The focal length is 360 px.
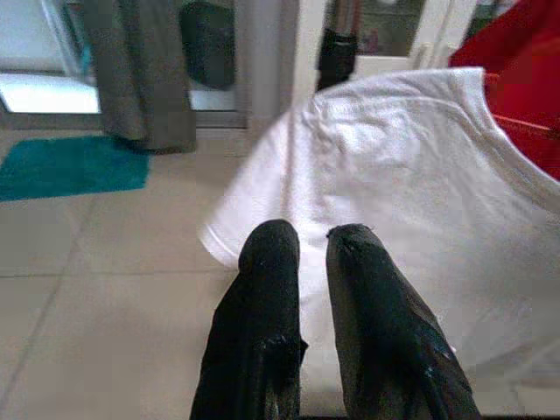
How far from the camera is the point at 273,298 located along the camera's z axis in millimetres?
65

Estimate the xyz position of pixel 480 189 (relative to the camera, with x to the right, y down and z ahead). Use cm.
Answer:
(14.5, -1.4, 26.0)

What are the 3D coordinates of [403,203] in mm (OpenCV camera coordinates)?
(99, -5, 293)

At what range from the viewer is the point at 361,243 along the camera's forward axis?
0.082 m

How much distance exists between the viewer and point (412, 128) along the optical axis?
0.854 ft

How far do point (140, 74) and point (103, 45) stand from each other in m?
0.119

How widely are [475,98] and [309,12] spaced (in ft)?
2.375

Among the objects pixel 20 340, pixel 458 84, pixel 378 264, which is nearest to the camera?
pixel 378 264

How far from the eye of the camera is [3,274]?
94.6 centimetres

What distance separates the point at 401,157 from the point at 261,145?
0.113 metres

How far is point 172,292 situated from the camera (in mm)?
940

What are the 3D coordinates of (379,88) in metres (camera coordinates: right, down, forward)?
(0.066, -0.083, 0.245)

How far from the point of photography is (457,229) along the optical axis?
11.26 inches

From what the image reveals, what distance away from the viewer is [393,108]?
0.829 feet

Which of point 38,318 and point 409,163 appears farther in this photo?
point 38,318

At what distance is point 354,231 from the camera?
89mm

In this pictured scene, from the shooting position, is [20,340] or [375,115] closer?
[375,115]

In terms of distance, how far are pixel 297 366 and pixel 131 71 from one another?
1.193 m

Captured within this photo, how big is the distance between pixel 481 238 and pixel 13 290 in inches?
42.61

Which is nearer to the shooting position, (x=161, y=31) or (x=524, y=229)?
(x=524, y=229)

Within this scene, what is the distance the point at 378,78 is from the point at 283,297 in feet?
0.714

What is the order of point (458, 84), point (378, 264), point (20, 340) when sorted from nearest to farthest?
point (378, 264) → point (458, 84) → point (20, 340)

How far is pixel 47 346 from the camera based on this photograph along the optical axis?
0.839 metres
